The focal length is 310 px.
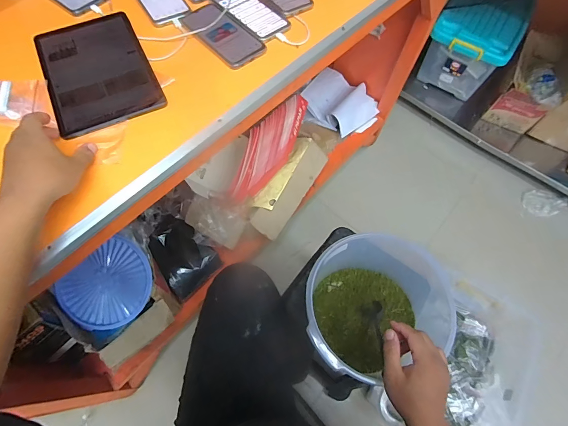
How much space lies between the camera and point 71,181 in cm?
39.8

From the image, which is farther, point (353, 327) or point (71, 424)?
point (71, 424)

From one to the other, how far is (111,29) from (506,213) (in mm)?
1883

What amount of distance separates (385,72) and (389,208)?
99.5 cm

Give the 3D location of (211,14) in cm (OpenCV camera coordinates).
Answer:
(-14.3, -39.0, 61.1)

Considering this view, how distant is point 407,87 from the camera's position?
177.3 cm

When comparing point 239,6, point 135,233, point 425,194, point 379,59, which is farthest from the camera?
point 425,194

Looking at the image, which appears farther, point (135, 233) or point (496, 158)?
point (496, 158)

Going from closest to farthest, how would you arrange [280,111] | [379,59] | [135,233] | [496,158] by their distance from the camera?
[135,233] → [280,111] → [379,59] → [496,158]

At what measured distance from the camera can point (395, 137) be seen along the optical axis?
1880 millimetres

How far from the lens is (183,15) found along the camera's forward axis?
60.8 centimetres

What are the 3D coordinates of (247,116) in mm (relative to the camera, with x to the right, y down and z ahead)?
(-62, -166, 535)

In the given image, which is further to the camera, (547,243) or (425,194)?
(425,194)

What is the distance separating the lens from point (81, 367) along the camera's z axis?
3.089 ft

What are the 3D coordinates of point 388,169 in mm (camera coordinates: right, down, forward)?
(672, -275, 1994)

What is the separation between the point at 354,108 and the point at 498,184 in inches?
35.81

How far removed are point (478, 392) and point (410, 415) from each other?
0.863 metres

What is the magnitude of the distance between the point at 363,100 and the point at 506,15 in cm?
83.8

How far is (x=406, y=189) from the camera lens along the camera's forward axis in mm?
1998

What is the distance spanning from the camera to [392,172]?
78.22 inches

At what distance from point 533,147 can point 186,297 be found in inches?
69.16

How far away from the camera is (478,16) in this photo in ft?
4.832

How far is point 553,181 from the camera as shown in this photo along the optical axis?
4.989ft
